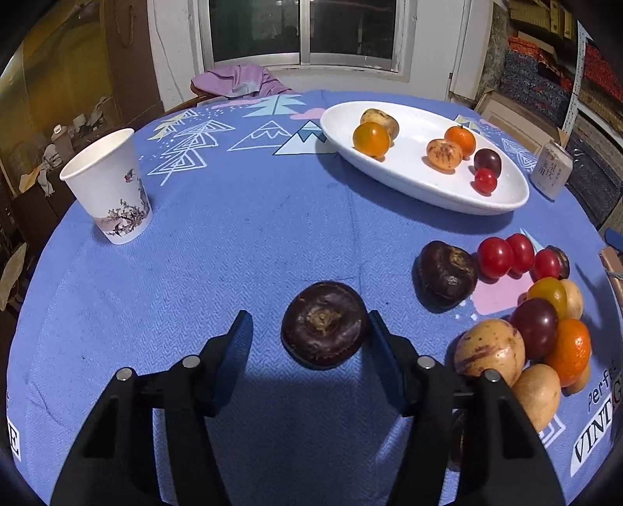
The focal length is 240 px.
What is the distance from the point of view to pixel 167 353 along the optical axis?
11.2 centimetres

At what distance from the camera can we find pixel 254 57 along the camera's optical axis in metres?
0.977

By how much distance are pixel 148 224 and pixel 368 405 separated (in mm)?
217

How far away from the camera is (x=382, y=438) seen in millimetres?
87

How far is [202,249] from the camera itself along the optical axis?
162 mm

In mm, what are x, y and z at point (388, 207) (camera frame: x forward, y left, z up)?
(190, -68, 41)

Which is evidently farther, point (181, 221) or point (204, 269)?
point (181, 221)

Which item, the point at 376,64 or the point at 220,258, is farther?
the point at 376,64

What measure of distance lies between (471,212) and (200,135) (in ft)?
1.174

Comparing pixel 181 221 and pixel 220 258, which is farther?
pixel 181 221

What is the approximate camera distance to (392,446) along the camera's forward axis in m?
0.083

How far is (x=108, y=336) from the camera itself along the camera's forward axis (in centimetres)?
11.2

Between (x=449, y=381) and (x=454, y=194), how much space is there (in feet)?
0.440

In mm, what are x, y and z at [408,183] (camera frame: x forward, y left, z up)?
(158, -73, 53)

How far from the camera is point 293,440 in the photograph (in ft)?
0.290

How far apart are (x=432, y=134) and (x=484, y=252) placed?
24.1 cm

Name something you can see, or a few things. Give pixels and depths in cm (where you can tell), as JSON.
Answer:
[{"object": "white oval plate", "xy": [427, 195], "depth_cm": 16.0}, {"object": "dark brown water chestnut", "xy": [324, 324]}, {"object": "printed paper cup", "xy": [112, 187], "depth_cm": 12.9}, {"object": "pale drink can", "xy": [550, 166]}, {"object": "purple cloth", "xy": [241, 80], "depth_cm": 76.3}]

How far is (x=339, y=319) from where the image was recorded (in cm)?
10.6
